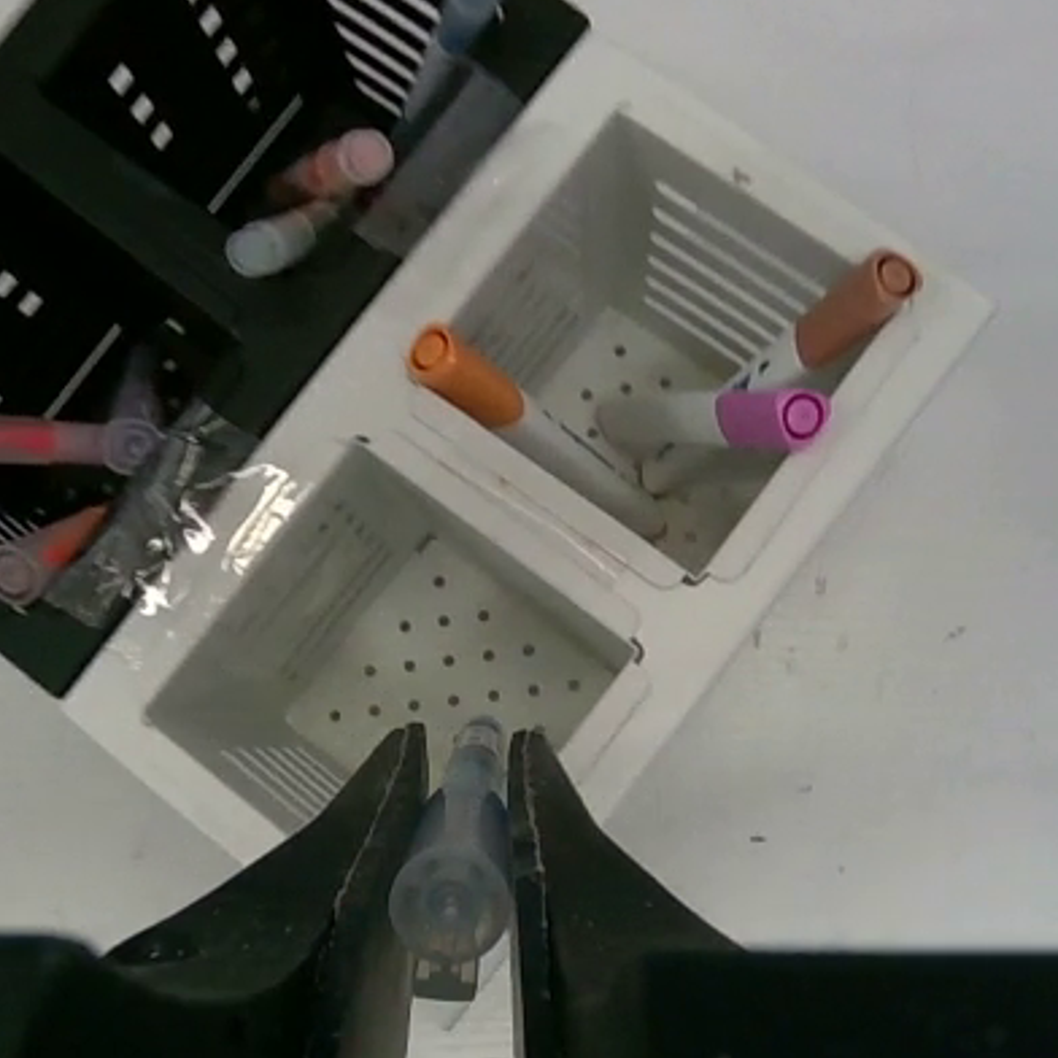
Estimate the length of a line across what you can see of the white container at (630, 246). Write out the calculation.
Physical size ≈ 10.4 cm
Opposite edges: (329, 362), (722, 665)
Size in pixels = √((722 - 329)² + (665 - 362)²) = 496 px
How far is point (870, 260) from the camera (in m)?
0.21
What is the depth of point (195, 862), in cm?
34.9
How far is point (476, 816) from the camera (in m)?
0.12
